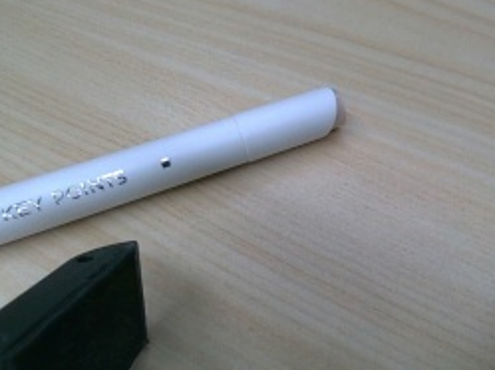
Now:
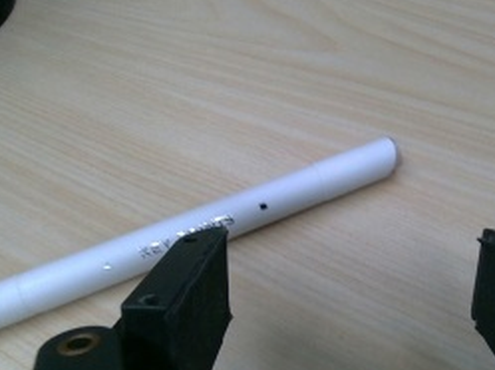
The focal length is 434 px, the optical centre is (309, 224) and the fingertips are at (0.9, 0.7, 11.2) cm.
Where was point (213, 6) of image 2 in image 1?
out of view
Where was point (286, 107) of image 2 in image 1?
[218, 53]
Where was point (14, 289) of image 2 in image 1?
out of view
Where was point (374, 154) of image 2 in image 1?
[311, 107]
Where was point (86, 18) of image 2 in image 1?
out of view
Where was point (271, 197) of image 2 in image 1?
[176, 154]
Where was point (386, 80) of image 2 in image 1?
[340, 28]
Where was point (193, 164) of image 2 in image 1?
[98, 114]
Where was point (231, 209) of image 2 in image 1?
[125, 166]
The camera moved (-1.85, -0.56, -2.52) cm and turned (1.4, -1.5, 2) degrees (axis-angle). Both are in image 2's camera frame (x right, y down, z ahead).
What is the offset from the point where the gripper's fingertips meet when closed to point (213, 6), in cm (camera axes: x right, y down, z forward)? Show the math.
Match in image 1: out of view, so can't triangulate
Depth: about 19.6 cm
Right of the camera = (x - centre x) * depth / focal length = (213 - 309) * 19.6 / 434 = -4.3 cm
Down from the camera = (y - centre y) * depth / focal length = (6 - 224) * 19.6 / 434 = -9.8 cm
From the fingertips = (right, down, depth) - fingertips = (-4.3, -9.8, 19.6) - (0.9, 0.7, 11.2) = (-5.2, -10.5, 8.4) cm
If I closed now, would that point be between the fingertips? no
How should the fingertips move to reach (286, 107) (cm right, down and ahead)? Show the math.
Match in image 1: (218, 53)
Lens distortion: small
Without the rotation = (218, 53) rotated by (-1.4, 1.5, -2) degrees = (225, 69)
Shift in x = 225 - 286 = -61 px
Pixels from centre = 225 - 309 = -84 px
Depth = (focal length * move right - pixels from centre * move ahead) / shift = (434 * (-1.85) - (-84) * (-2.52)) / (-61) = (-802.9 - 211.68) / (-61) = -1014.58 / (-61) = 16.6 cm
Right of the camera = (x - centre x) * depth / focal length = (286 - 309) * 16.6 / 434 = -0.9 cm
Down from the camera = (y - centre y) * depth / focal length = (107 - 224) * 16.6 / 434 = -4.5 cm
From the fingertips = (right, down, depth) - fingertips = (-0.9, -4.5, 16.6) - (0.9, 0.7, 11.2) = (-1.8, -5.2, 5.4) cm
If I closed now, would that point be between the fingertips? no
